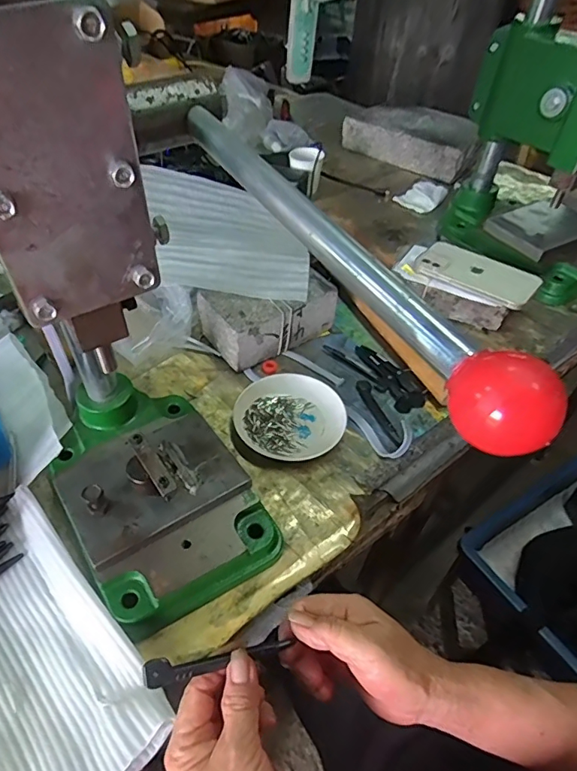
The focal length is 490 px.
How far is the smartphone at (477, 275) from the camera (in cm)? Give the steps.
Edge pixels: (419, 257), (531, 297)
Real size across the view ~ 15.4 cm
Size in the image = sqrt((531 - 419)**2 + (297 - 257)**2) = 119 px
Distance = focal length * real size / size in the image = 490 * 15.4 / 119 = 63.4 cm
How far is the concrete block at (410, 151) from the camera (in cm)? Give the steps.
Edge pixels: (341, 130), (462, 169)
Real size across the view ~ 24.1 cm
Size in the image = sqrt((462 - 341)**2 + (169 - 130)**2) = 127 px
Distance = focal length * real size / size in the image = 490 * 24.1 / 127 = 93.0 cm
